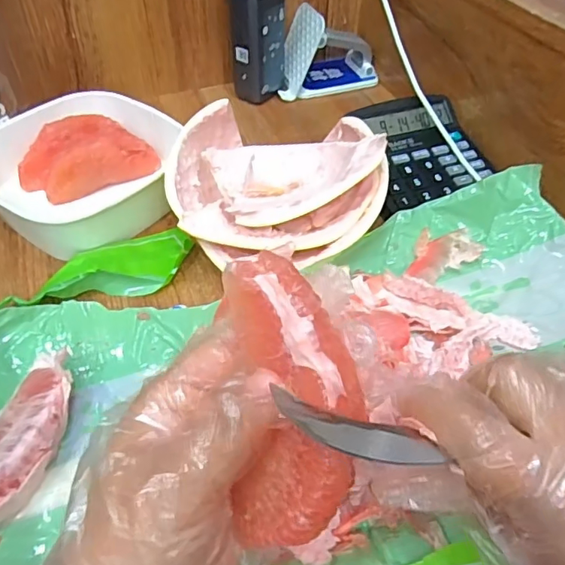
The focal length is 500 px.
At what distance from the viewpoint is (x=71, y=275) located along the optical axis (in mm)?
372

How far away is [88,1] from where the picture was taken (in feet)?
1.665

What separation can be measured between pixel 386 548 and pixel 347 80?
53.9cm

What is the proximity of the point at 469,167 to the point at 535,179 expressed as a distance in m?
0.072

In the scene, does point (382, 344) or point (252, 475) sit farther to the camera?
point (382, 344)

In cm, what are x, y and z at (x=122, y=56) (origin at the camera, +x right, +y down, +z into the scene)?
(-17.8, -25.2, 56.1)

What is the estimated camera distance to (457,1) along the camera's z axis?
469mm

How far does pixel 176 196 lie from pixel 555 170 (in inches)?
12.13

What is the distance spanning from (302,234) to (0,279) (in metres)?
0.244

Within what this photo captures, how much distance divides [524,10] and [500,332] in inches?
10.07

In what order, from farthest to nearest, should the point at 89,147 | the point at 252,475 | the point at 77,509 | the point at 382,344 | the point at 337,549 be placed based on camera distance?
the point at 89,147, the point at 382,344, the point at 337,549, the point at 252,475, the point at 77,509

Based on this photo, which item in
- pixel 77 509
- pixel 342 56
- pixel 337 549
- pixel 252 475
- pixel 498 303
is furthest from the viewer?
pixel 342 56

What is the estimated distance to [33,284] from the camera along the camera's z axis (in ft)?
1.300

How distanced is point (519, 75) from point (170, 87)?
0.387m

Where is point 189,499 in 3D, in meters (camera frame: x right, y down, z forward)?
(-0.029, 0.068, 0.158)

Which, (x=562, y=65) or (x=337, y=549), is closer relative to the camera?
(x=337, y=549)

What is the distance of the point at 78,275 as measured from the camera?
372 mm

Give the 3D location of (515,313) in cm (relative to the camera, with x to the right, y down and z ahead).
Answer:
(17.4, 2.3, 37.8)

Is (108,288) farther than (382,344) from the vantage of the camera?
Yes

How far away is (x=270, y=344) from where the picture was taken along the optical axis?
0.619ft

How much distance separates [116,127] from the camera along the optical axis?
1.553ft

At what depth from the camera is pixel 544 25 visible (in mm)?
385

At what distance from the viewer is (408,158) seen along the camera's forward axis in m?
0.475
